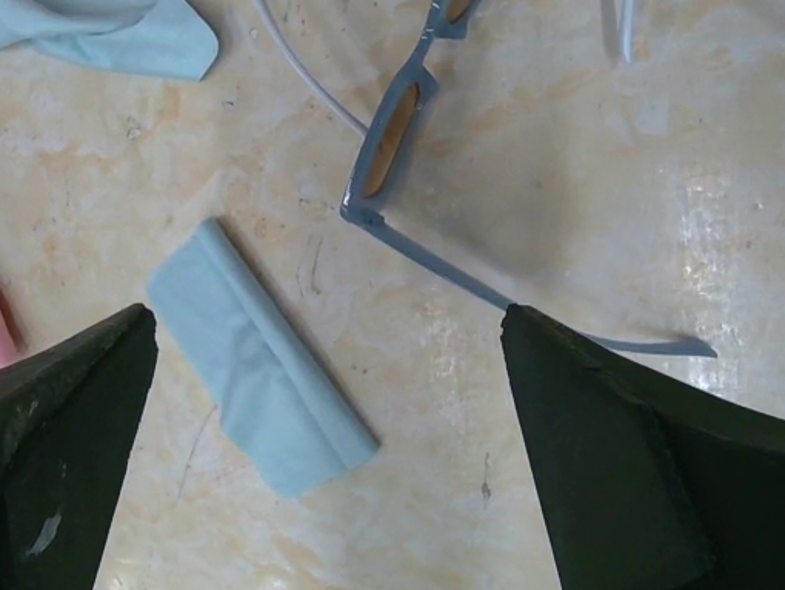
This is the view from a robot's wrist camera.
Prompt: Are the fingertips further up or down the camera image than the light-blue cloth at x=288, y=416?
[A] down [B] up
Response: [B]

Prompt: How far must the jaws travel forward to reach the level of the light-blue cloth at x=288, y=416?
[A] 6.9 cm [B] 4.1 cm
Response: [B]

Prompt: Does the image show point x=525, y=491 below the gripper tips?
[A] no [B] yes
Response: [B]

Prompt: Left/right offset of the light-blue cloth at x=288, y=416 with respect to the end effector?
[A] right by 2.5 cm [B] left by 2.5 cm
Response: [B]

